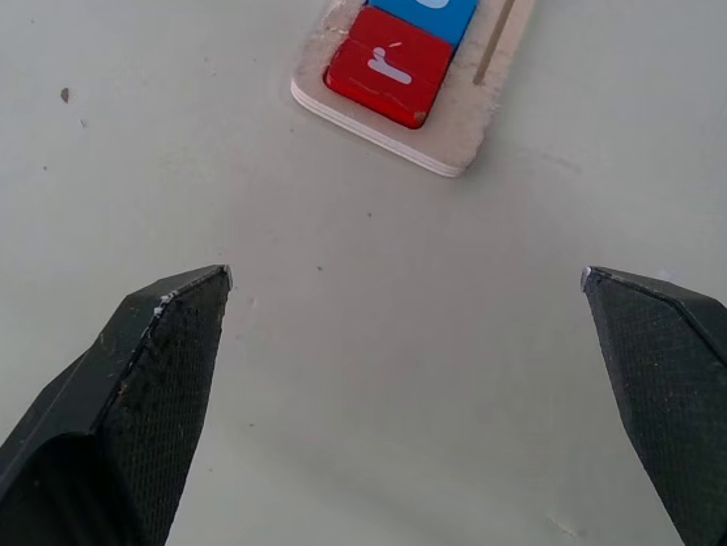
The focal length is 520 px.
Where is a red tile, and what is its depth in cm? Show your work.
Pixel: (388, 67)
Opposite edges: (343, 43), (437, 89)
Apparent span = sqrt((437 - 343)^2 + (89 - 43)^2) = 105 px
True span ≈ 3.2 cm
Distance = focal length * true span / apparent span = 520 * 3.2 / 105 = 15.8 cm
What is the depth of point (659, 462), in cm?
7.6
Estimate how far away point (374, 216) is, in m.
0.147
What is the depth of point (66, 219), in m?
0.131
